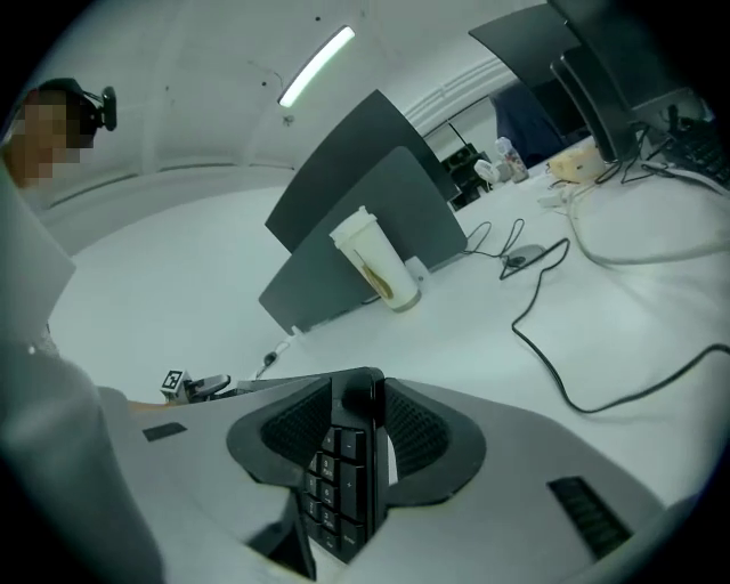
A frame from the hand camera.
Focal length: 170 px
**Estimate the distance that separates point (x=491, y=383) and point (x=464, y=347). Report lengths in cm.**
5 centimeters

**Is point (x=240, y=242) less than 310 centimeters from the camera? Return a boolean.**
true

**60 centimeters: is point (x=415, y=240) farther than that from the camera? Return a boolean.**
false

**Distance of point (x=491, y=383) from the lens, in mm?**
113 millimeters

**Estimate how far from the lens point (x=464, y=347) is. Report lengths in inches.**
6 inches

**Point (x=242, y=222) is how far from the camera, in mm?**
1706 millimeters

